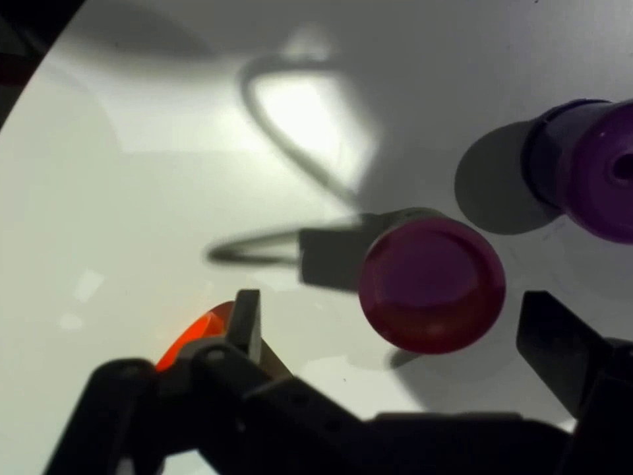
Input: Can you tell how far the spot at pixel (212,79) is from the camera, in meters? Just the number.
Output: 0.216
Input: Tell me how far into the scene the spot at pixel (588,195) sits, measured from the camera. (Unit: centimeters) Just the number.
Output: 15.7
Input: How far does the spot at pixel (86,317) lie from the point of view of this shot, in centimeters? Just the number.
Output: 26.0
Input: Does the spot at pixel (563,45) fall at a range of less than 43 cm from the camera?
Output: Yes.
